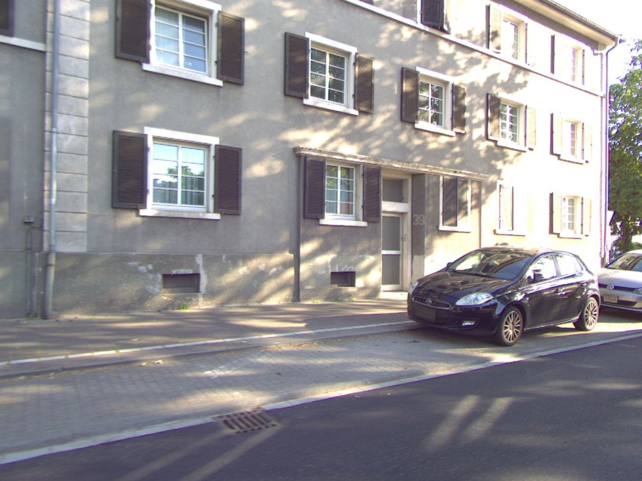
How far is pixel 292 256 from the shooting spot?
1049 cm

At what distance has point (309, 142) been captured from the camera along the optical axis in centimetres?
1090

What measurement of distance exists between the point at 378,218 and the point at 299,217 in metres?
2.89

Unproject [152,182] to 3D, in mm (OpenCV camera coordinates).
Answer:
(-3612, -1180, 9203)

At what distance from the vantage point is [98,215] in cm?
813

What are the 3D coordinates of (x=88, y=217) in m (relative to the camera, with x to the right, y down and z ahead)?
(-4.40, -0.41, 8.05)

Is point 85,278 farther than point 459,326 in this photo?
Yes

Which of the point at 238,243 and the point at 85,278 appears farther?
the point at 238,243

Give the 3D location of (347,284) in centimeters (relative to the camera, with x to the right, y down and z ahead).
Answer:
(67, 108, 1131)

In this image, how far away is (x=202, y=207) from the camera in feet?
31.0

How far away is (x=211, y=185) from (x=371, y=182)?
4.37 m

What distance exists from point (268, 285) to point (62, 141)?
505cm

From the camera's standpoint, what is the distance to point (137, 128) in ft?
28.2

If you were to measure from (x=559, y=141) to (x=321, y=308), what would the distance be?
1304cm

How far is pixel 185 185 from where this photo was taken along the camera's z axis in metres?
9.64

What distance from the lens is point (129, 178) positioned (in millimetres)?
8396

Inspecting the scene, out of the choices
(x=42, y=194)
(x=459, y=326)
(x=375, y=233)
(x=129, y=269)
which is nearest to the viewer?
(x=459, y=326)

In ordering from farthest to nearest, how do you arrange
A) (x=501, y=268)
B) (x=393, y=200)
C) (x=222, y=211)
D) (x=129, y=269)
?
(x=393, y=200), (x=222, y=211), (x=501, y=268), (x=129, y=269)

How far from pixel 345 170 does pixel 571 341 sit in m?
6.72

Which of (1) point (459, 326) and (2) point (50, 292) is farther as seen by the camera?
(2) point (50, 292)

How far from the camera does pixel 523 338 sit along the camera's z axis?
7408 mm

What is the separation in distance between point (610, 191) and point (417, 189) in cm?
2794

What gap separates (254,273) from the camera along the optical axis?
9940 millimetres
